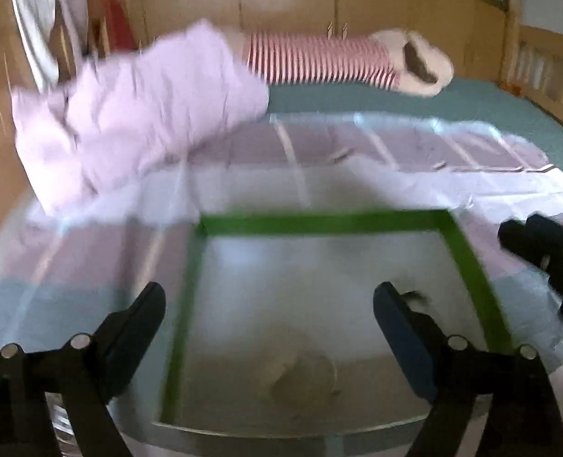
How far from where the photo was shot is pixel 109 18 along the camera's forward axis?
2.062 feet

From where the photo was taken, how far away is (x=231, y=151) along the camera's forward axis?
0.509m

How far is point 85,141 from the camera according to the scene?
14.99 inches

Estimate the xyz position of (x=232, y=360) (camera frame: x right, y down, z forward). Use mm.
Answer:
(-44, 123, 239)

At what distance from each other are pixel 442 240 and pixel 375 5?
3.614 ft

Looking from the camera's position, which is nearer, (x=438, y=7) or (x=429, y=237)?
(x=429, y=237)

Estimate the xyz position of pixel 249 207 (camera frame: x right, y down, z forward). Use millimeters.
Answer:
(-45, -29, 396)

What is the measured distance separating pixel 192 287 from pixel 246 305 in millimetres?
62

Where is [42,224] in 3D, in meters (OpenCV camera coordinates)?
(-0.413, 0.003, 0.360)

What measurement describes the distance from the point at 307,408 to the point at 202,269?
0.168 m

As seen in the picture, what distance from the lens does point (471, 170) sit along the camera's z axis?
462 millimetres

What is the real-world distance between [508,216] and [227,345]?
1.529 ft

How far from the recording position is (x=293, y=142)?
533 mm

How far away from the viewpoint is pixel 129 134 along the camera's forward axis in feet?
1.354

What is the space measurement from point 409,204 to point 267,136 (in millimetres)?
312

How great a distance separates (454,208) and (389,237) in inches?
5.75

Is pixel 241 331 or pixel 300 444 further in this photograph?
pixel 241 331

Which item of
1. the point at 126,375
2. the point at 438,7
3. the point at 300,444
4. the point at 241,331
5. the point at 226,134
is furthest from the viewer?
the point at 438,7

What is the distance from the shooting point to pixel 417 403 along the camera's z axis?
19.7 centimetres

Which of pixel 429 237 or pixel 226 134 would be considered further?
pixel 226 134

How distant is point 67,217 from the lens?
374mm

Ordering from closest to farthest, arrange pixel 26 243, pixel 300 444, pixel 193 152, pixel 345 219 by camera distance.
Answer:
pixel 300 444
pixel 345 219
pixel 26 243
pixel 193 152

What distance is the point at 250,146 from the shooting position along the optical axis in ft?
1.711
